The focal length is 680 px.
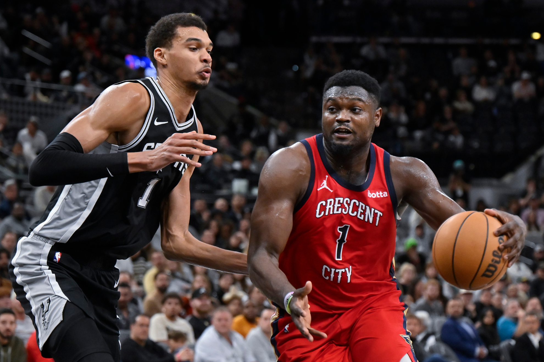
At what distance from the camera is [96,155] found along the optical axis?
3410mm

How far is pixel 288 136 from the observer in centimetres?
1645

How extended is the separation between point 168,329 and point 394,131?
9.75 m

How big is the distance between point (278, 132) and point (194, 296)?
7830mm

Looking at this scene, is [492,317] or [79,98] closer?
[492,317]

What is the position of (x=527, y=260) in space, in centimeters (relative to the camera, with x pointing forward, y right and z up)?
(1387, 521, -164)

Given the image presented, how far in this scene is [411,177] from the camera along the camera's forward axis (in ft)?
12.7

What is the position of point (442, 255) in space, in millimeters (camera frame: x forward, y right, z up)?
(3666, 920, -403)

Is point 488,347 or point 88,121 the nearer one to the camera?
point 88,121

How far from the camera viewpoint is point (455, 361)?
8.63m

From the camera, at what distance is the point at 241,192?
13.0 m

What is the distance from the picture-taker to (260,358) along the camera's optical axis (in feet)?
26.3

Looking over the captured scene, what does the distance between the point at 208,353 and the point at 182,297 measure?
165 centimetres

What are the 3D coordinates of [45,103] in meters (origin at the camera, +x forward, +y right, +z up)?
(13.05, -4.36, 1.50)

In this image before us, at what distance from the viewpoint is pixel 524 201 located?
14.6 metres

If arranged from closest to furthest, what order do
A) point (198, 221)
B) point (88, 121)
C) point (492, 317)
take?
point (88, 121) → point (492, 317) → point (198, 221)

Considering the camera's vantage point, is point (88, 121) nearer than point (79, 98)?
Yes

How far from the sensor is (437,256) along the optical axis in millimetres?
3705

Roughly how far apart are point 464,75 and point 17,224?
42.5ft

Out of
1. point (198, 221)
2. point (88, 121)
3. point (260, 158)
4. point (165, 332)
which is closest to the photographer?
point (88, 121)

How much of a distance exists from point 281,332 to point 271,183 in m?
0.86

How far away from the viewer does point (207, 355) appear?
7.76 m

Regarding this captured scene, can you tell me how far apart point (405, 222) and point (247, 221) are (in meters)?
5.01
